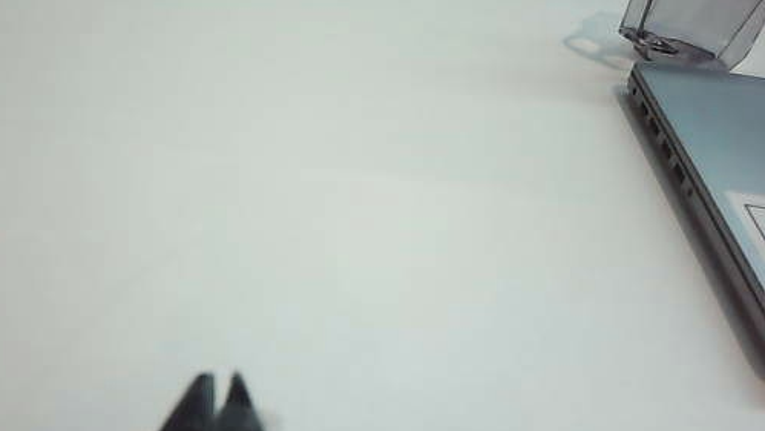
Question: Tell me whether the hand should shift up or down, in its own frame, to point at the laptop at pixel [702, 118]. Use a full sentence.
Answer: In the tool frame, pointing straight at the laptop at pixel [702, 118] requires the gripper to move down.

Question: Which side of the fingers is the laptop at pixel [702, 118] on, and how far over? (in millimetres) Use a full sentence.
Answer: I need to move sideways to line up with the laptop at pixel [702, 118], and the move is 240 millimetres to the right.

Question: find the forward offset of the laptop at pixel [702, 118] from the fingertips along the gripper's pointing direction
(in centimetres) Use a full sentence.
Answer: Measured along the approach axis, the fingertips are short of the laptop at pixel [702, 118] by 28.3 centimetres.

